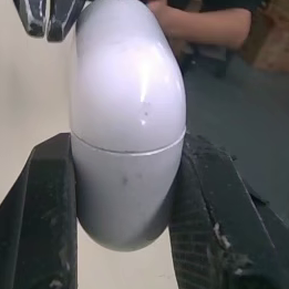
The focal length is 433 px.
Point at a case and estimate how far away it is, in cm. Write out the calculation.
Position in the image: (128, 133)
Edges: (70, 122), (185, 122)
Span in pixels = 185 - 70 = 115 px
Real span ≈ 2.0 cm
Distance = focal length × real span / span in pixels = 433 × 2.0 / 115 = 7.5 cm
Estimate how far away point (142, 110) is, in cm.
6.9
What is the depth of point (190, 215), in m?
0.069
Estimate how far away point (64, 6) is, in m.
0.085
